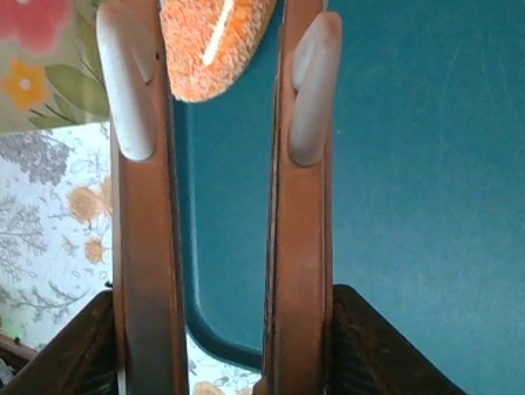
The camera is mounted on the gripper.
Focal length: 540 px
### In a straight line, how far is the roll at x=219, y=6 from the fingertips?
Approximately 0.213 m.

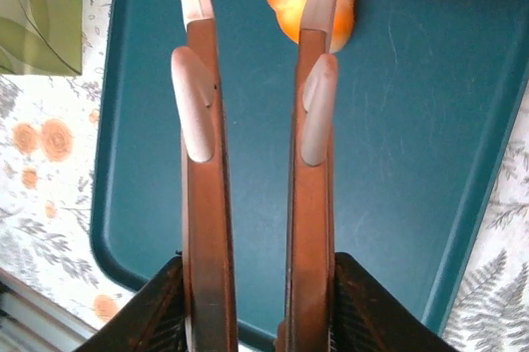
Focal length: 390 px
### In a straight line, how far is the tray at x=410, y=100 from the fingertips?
Approximately 0.167 m.

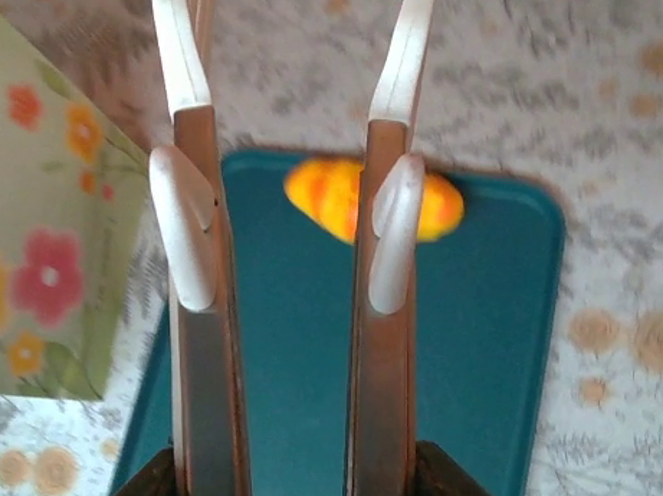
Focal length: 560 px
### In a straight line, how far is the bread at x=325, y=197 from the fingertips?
Approximately 0.308 m.

